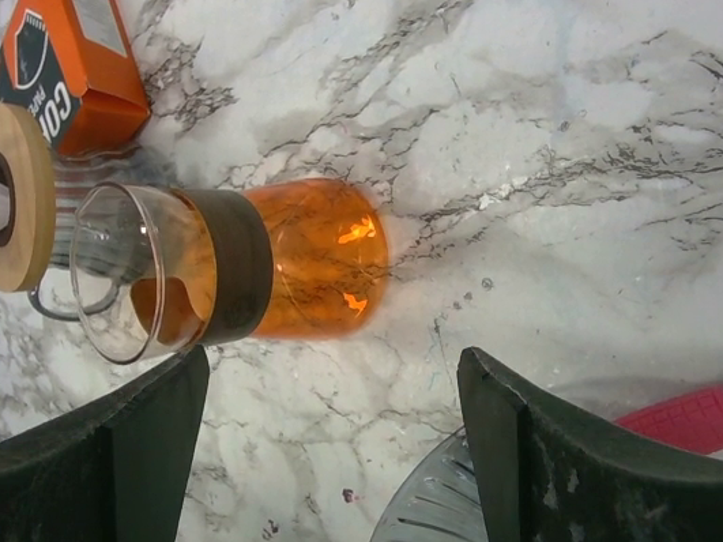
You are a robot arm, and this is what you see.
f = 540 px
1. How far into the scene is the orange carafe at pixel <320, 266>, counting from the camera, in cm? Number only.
24.9
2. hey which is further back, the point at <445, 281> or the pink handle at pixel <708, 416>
point at <445, 281>
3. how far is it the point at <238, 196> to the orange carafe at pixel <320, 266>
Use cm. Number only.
4.8
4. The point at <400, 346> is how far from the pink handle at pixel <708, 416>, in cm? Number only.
14.0
